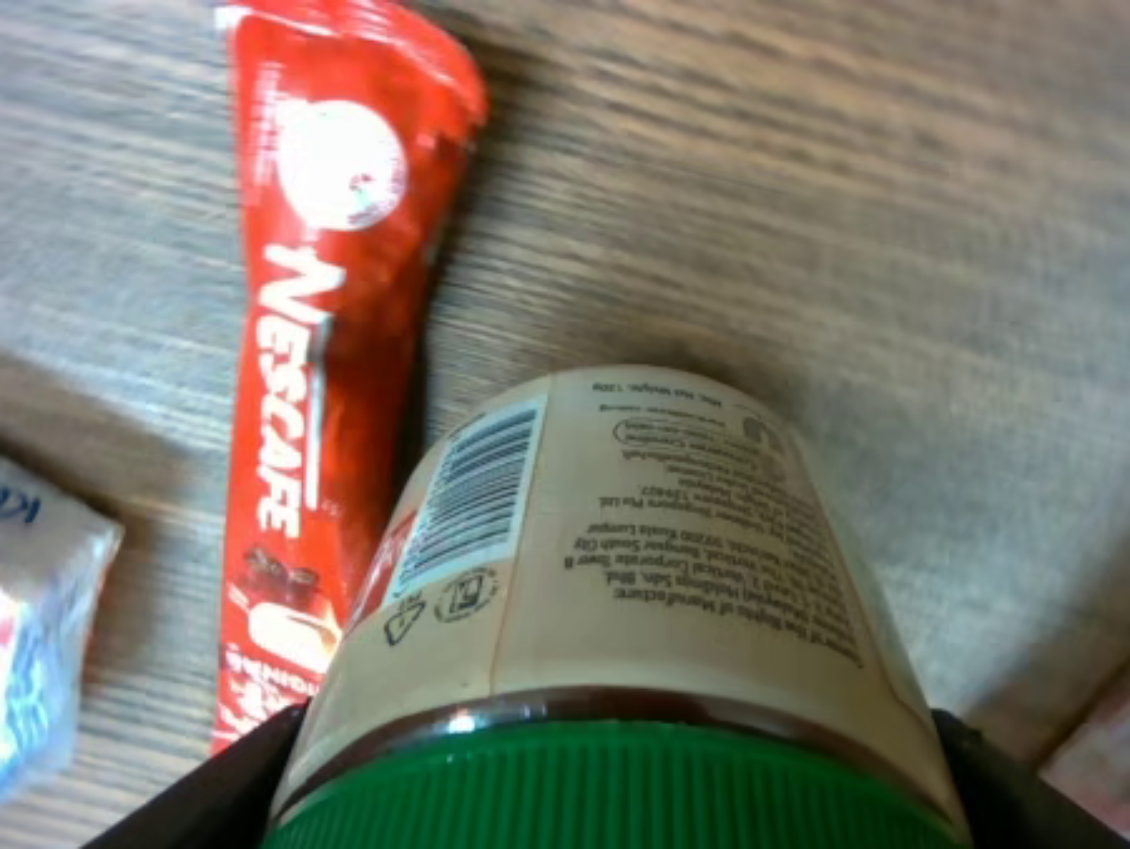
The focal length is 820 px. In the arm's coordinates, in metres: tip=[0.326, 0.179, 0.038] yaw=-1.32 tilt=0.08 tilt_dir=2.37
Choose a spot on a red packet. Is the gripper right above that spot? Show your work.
Red packet: at (362, 104)
Going straight down, the gripper lands at: (641, 525)
Offset right in the image ≈ -0.032 m
Offset up in the image ≈ 0.067 m
Image right, in the arm's axes = (cos(yaw), sin(yaw)) = (cos(-1.32), sin(-1.32)) = (0.248, -0.969)
Image up, in the arm's axes = (-sin(yaw), cos(yaw)) = (0.969, 0.248)
Move = offset right × image right + offset up × image up = -0.032 × (0.248, -0.969) + 0.067 × (0.969, 0.248) = (0.057, 0.048) m
Target = tip + move = (0.326, 0.179) + (0.057, 0.048) = (0.383, 0.227) m
Distance to move = √(0.057² + 0.048²) = 0.075 m
Lined up (within 0.02 m)? 0.075 ≥ 0.02, so no
